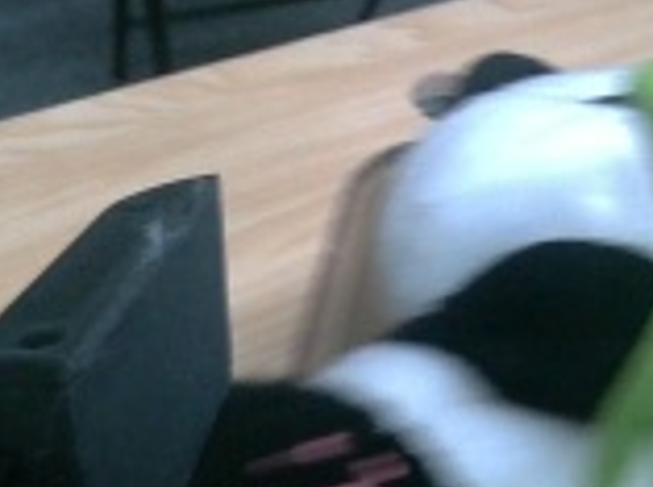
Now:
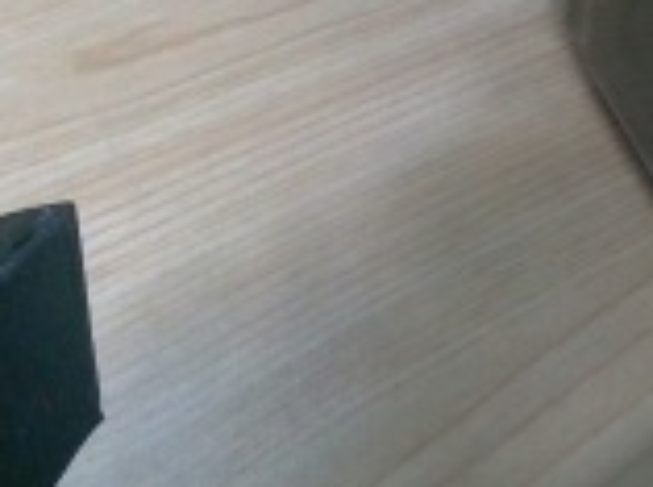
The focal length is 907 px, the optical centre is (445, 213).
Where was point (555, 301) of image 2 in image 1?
out of view
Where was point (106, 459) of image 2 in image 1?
out of view
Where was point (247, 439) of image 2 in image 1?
out of view
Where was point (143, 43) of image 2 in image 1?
out of view
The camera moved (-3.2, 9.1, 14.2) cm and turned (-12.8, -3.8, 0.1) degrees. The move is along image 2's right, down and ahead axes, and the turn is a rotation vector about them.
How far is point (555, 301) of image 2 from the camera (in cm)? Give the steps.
In image 1: out of view, so can't triangulate
Estimated depth ≈ 16.4 cm
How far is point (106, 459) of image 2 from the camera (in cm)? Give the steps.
In image 1: out of view, so can't triangulate
Estimated depth ≈ 14.3 cm
